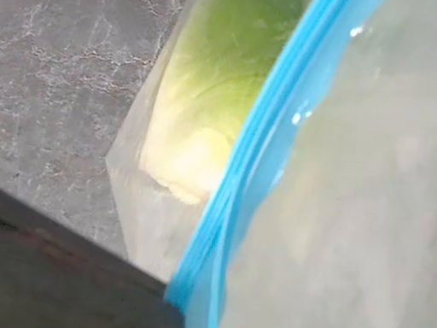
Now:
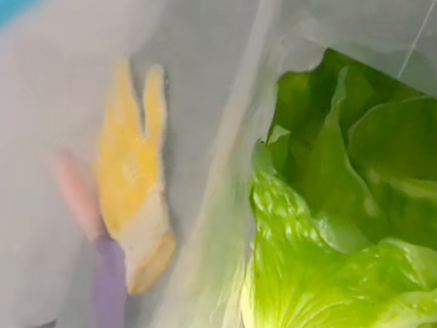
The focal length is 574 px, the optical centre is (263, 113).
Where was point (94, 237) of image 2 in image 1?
out of view
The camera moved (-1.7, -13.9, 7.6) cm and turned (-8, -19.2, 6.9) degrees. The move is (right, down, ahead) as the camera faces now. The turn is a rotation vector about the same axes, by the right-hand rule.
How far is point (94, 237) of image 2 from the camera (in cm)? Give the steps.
Match in image 1: out of view, so can't triangulate
Estimated depth ≈ 54.9 cm
